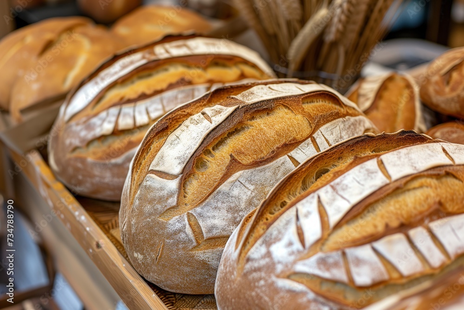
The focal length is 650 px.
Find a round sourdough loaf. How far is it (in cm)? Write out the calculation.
Position in the image: (221, 173)
Endpoints: (128, 253), (323, 85)
Apparent size = sqrt((323 - 128)**2 + (253 - 85)**2) = 257 px
Actual size ~ 24.0 cm
Distance from the camera = focal length * actual size / apparent size = 650 * 24.0 / 257 = 60.7 cm
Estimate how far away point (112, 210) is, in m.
0.760
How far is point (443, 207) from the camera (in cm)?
52.3
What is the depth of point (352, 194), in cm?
52.9
